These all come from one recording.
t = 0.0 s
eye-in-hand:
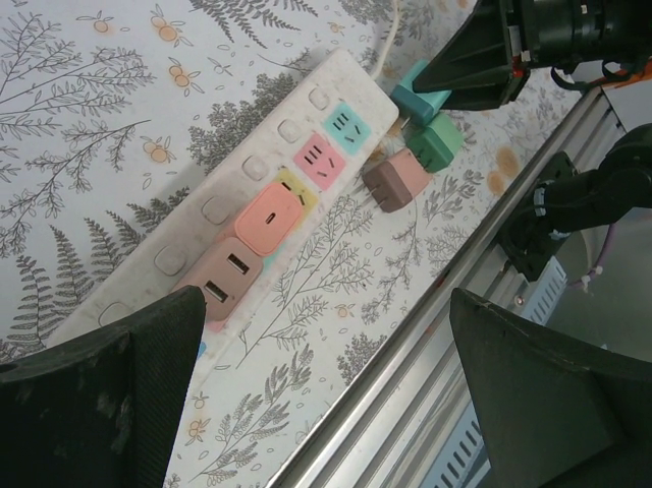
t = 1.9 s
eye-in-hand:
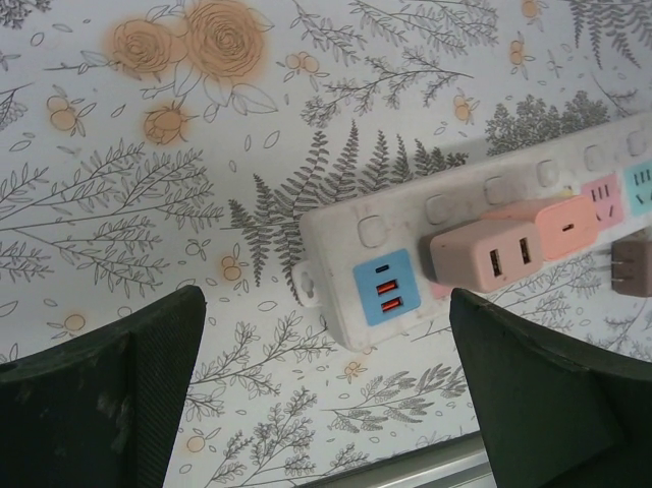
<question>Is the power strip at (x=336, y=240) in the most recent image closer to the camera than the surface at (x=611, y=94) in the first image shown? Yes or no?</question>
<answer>Yes</answer>
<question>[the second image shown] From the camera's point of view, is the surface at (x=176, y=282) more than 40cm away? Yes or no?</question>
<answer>No</answer>
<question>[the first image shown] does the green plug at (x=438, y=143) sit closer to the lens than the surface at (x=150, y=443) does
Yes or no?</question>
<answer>No</answer>
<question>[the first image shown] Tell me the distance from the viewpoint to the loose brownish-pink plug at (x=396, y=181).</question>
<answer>33.5cm</answer>
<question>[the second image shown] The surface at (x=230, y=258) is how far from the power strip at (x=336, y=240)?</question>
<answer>5.9cm</answer>
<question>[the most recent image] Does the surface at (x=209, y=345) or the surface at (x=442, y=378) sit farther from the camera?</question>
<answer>The surface at (x=442, y=378)</answer>
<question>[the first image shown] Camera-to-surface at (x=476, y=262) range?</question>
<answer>40.7cm</answer>
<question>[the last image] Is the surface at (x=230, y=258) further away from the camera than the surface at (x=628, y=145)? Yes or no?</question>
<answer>No</answer>
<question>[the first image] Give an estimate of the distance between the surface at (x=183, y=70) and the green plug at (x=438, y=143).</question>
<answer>22.9cm</answer>
